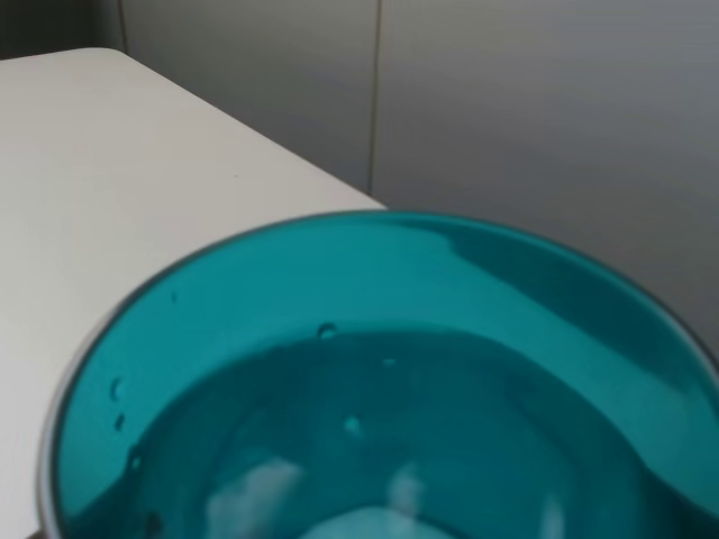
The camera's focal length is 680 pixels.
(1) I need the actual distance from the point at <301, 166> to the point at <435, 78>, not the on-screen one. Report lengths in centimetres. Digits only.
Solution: 11.7
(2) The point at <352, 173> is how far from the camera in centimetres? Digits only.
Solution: 56.6
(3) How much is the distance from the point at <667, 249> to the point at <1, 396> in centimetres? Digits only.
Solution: 36.6
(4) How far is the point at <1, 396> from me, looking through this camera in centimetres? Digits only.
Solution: 26.6
